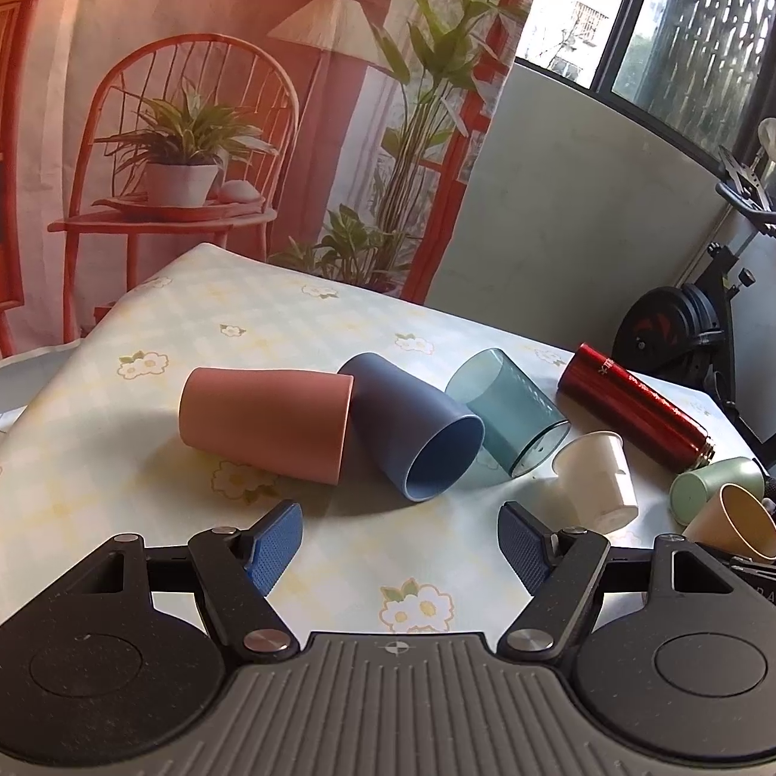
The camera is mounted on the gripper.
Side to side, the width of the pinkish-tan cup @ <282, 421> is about 6 cm.
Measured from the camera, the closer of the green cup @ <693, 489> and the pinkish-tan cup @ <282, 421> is the pinkish-tan cup.
